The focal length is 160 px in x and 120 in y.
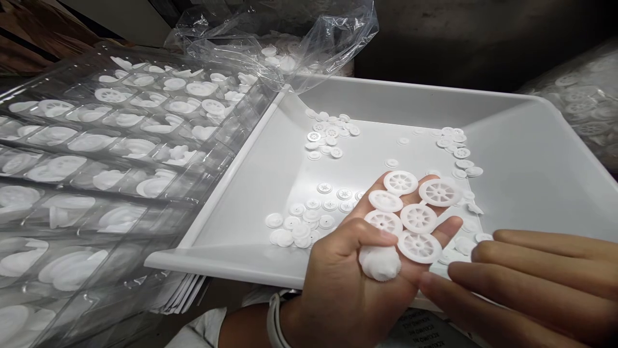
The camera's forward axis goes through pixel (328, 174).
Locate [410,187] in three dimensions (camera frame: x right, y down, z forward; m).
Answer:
(0.070, 0.015, 0.133)

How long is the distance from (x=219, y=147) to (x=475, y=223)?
0.42 m

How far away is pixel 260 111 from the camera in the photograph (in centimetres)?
25.7

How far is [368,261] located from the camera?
0.324ft

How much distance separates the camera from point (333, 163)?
30.6 centimetres

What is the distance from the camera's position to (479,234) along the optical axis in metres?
0.25

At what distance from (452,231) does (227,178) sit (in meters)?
0.24

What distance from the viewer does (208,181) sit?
0.21 metres

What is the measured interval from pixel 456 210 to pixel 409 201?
0.21 meters

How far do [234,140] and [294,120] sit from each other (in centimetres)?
13.5

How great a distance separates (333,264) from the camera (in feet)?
0.28

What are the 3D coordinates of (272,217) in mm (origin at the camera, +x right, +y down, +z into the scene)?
(-85, 87, 232)

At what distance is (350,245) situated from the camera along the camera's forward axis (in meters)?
0.09

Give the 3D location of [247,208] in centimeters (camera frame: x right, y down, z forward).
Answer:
(-11.1, 6.3, 21.0)

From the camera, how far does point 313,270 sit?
0.09 meters

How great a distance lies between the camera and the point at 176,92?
23.5 centimetres
